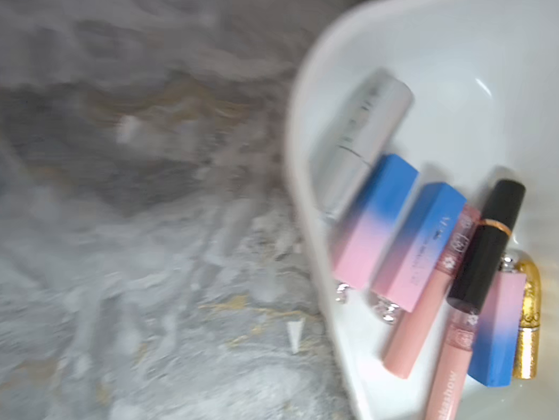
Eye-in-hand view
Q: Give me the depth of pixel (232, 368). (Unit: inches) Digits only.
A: 7.6
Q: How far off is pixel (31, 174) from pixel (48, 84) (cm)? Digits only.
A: 3.8
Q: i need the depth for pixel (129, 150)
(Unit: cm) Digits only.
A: 18.0
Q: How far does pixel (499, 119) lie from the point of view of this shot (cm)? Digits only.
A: 21.0
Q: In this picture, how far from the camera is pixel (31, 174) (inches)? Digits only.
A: 6.8
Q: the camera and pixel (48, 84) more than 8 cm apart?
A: yes
